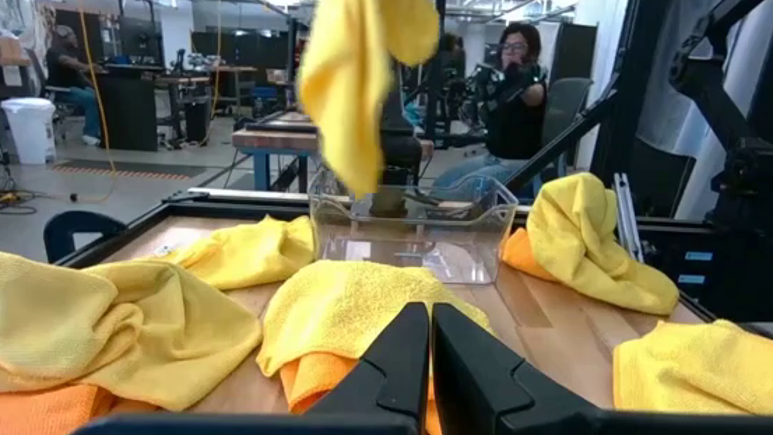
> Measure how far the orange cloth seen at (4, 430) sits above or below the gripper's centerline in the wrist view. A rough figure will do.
Relative to where the jaws point in the wrist view, the orange cloth seen at (4, 430) is 13 cm down.
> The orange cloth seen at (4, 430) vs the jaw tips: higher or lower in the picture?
The orange cloth seen at (4, 430) is lower in the picture.
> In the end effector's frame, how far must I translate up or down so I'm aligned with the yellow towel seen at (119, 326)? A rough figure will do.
For the arm to point straight at the yellow towel seen at (119, 326), its up/down shift in the gripper's frame is 11 cm down.
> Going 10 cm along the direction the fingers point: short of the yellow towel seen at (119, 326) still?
Yes
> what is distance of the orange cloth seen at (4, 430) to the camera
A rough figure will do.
The distance between the lens and the orange cloth seen at (4, 430) is 26 cm.
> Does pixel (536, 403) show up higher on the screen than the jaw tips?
No.
